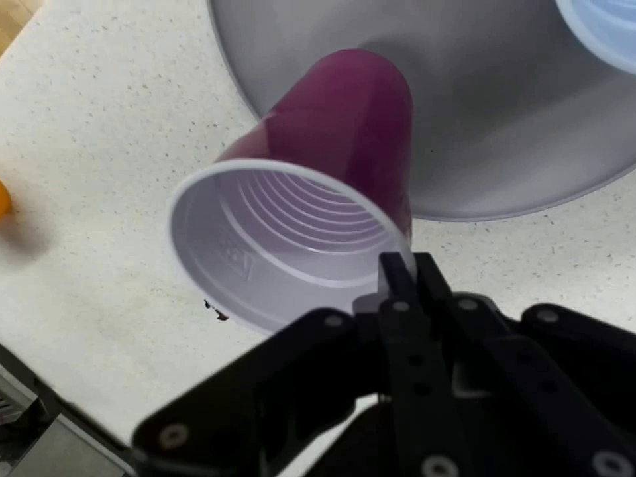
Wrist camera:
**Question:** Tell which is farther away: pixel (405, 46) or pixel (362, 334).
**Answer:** pixel (405, 46)

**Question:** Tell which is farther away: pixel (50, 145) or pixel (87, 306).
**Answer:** pixel (87, 306)

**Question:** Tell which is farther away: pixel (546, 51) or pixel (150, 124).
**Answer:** pixel (150, 124)

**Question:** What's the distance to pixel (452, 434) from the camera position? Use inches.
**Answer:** 3.0

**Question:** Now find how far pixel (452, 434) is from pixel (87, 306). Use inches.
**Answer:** 19.8

